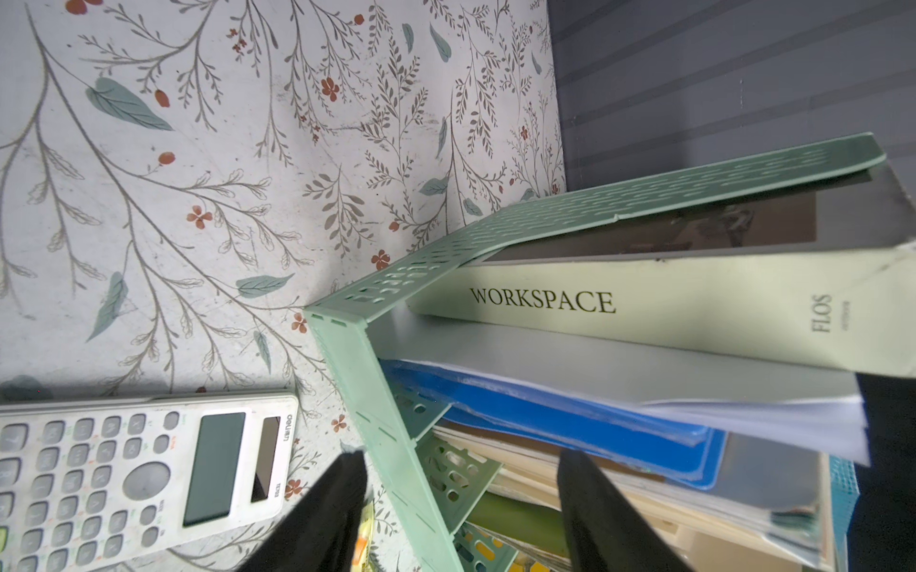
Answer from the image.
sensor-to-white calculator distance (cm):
16.8
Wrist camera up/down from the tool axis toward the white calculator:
down
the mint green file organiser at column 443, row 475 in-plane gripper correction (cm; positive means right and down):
[-1.1, 16.8]
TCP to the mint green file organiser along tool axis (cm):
11.1
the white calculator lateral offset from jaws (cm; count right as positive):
-17.2
